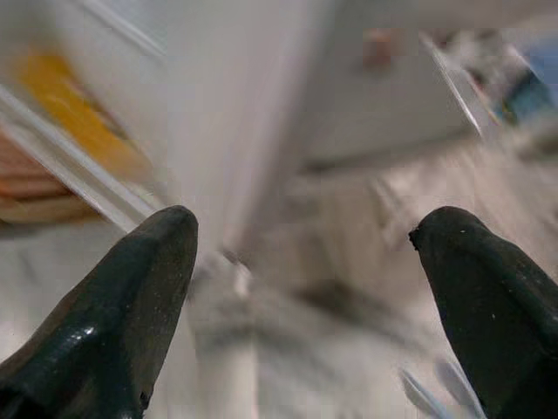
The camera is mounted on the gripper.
Find the depth of point (51, 254).
a: 1.453 m
b: 0.836 m
Answer:
b
Find the depth of point (405, 374).
a: 0.870 m
b: 1.426 m
Answer:
a
Find the depth of point (384, 319).
a: 0.906 m
b: 1.934 m
c: 1.324 m
d: 0.620 m
Answer:
a
